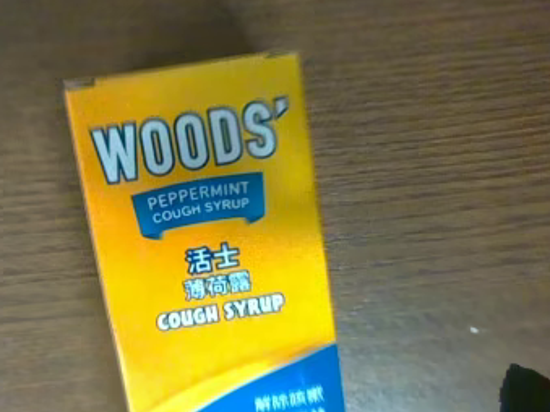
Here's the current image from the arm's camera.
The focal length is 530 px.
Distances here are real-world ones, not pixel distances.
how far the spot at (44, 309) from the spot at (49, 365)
around 0.02 m

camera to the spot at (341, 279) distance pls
around 0.18 m

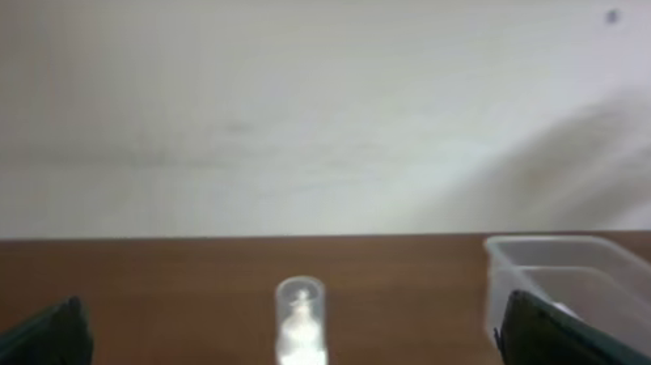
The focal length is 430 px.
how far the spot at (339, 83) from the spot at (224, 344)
around 0.37 m

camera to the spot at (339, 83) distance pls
around 0.60 m

